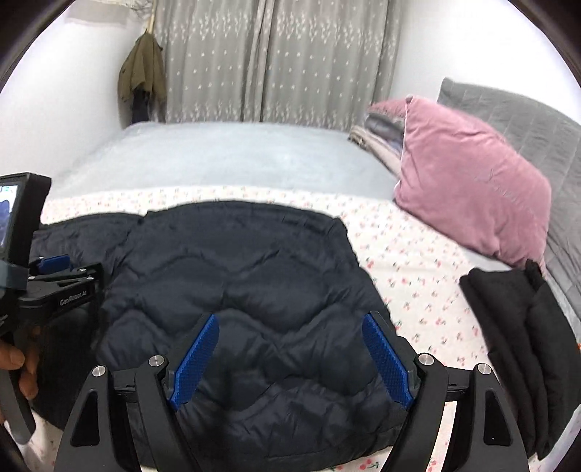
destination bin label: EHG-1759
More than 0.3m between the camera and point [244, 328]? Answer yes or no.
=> No.
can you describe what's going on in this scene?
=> a dark puffy quilted item is spread out on a bed with a small floral print sheet, with the gripper's black and blue jaws in front of it. there's a pink cushion and some dark folded fabric on the right, and grey patterned curtains at the back. a hand and part of a black device show at the left edge.
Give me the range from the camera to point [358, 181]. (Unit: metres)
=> In this image, the depth of point [358, 181] is roughly 0.622m.
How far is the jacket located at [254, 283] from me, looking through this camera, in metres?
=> The estimated depth of the jacket located at [254, 283] from the camera is 0.194m.
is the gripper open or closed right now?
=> it's open
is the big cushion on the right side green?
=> no, it's pink
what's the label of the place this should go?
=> it should go to the one labelled EHG-1759.
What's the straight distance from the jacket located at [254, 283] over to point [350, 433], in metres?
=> From the jacket located at [254, 283] to point [350, 433] it is 0.157m.
